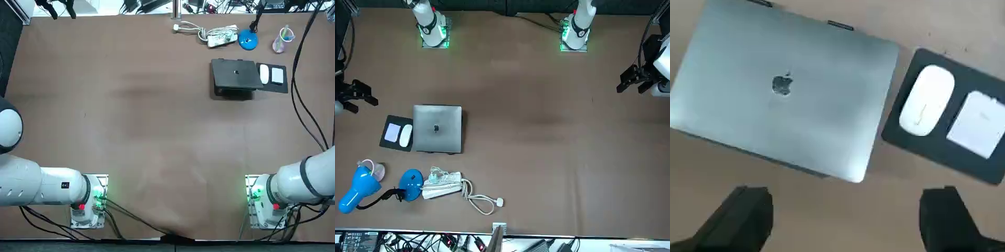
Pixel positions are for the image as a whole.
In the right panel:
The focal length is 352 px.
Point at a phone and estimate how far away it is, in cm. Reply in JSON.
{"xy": [979, 123], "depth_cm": 53.6}
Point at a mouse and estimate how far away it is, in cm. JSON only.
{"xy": [926, 100], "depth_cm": 53.0}
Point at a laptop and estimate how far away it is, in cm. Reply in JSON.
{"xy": [780, 91], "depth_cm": 51.1}
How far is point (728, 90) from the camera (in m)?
0.51
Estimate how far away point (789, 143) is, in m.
0.50
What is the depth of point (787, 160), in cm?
49.5
